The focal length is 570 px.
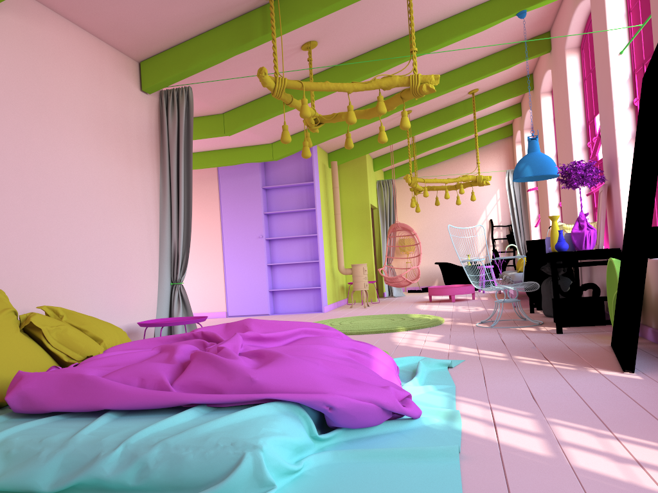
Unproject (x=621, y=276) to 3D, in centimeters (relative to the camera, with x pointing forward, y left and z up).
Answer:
(469, -241, -20)

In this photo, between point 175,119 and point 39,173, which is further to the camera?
point 175,119

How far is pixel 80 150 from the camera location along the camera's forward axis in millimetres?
4584

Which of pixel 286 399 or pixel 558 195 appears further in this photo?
pixel 558 195

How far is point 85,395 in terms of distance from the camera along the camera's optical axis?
2.55 m

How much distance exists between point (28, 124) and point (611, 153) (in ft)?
17.3

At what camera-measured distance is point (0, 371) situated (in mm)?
2831

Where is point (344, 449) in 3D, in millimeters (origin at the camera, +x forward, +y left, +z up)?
(2566, -68, -883)

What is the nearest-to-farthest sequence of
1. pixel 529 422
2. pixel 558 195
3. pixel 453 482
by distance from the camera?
pixel 453 482 → pixel 529 422 → pixel 558 195

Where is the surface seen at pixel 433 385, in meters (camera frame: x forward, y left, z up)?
(3.62, -0.66, -0.84)

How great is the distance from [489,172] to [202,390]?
43.8 feet

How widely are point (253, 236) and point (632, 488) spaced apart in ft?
29.0

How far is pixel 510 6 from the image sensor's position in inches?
265

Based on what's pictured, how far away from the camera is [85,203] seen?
181 inches

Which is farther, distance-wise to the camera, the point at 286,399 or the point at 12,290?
the point at 12,290

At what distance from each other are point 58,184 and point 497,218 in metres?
12.2

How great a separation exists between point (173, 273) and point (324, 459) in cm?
380

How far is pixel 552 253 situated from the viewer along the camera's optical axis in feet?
18.7

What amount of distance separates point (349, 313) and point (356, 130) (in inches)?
133

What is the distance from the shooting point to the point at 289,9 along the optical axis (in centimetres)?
521

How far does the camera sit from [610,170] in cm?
584

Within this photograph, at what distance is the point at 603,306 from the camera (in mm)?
6043

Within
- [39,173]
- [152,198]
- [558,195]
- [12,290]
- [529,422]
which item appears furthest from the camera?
[558,195]
